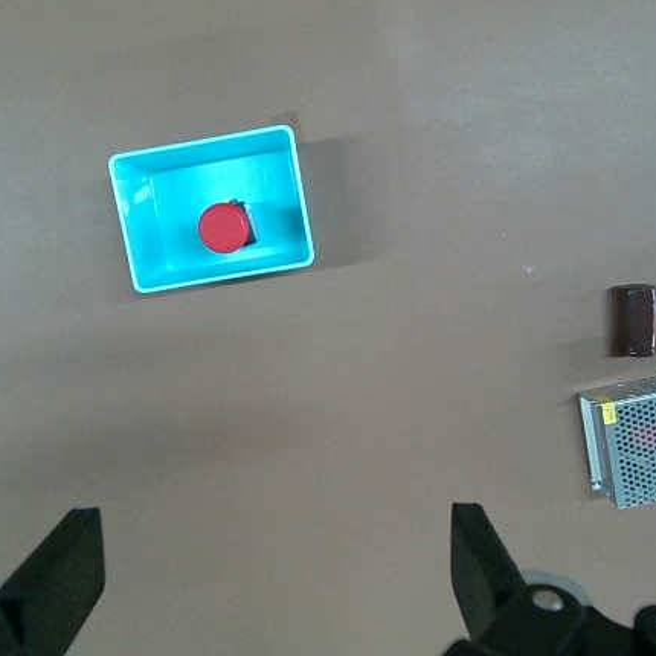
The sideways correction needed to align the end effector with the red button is six centimetres to the left.
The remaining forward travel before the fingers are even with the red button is twenty-nine centimetres.
